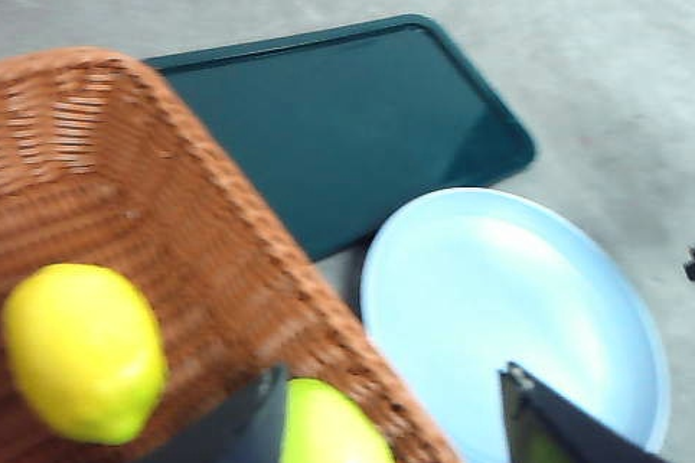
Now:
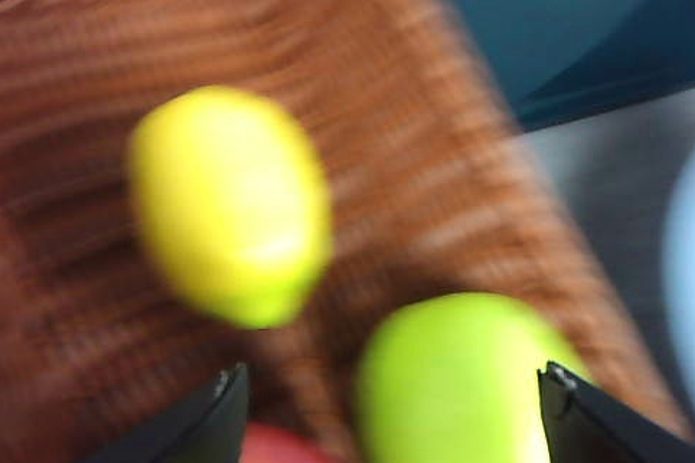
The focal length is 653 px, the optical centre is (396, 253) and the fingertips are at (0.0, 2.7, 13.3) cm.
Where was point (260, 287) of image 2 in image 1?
[116, 407]
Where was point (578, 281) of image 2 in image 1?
[375, 357]
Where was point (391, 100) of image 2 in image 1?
[217, 243]
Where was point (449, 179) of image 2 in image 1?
[271, 295]
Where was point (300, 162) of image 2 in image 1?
[139, 307]
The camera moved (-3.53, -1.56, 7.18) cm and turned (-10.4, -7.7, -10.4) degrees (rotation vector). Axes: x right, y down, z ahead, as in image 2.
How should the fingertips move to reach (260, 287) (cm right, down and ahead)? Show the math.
Match in image 1: (116, 407)
Lens distortion: small
With the camera's turn undone = (116, 407) rotated by (10.4, 7.7, 10.4) degrees = (208, 240)
Disparity in x = 208 - 260 = -52 px
Pixels from centre = 208 - 396 = -188 px
Depth = (focal length × move right - pixels from centre × move ahead) / disparity = (653 × (-3.53) - (-188) × 7.18) / (-52) = (-2305.09 - (-1349.84)) / (-52) = -955.25 / (-52) = 18.4 cm
Right of the camera = (x - centre x) × depth / focal length = (260 - 396) × 18.4 / 653 = -3.8 cm
Down from the camera = (y - centre y) × depth / focal length = (287 - 253) × 18.4 / 653 = 1.0 cm
Offset = (right, down, depth) - fingertips = (-3.8, 1.0, 18.4) - (0.0, 2.7, 13.3) = (-3.8, -1.7, 5.1) cm
Would the fingertips close on that exact spot? no
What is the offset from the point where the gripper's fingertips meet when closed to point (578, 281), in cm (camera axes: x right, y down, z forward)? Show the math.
Match in image 1: (375, 357)
Lens distortion: small
With the camera's turn undone = (375, 357) rotated by (10.4, 7.7, 10.4) degrees = (455, 241)
Disparity in x = 455 - 578 = -123 px
Pixels from centre = 455 - 396 = 59 px
Depth = (focal length × move right - pixels from centre × move ahead) / disparity = (653 × (-3.53) - 59 × 7.18) / (-123) = (-2305.09 - 423.62) / (-123) = -2728.71 / (-123) = 22.2 cm
Right of the camera = (x - centre x) × depth / focal length = (578 - 396) × 22.2 / 653 = 6.2 cm
Down from the camera = (y - centre y) × depth / focal length = (281 - 253) × 22.2 / 653 = 1.0 cm
Offset = (right, down, depth) - fingertips = (6.2, 1.0, 22.2) - (0.0, 2.7, 13.3) = (6.2, -1.7, 8.9) cm
Would the fingertips close on that exact spot? no
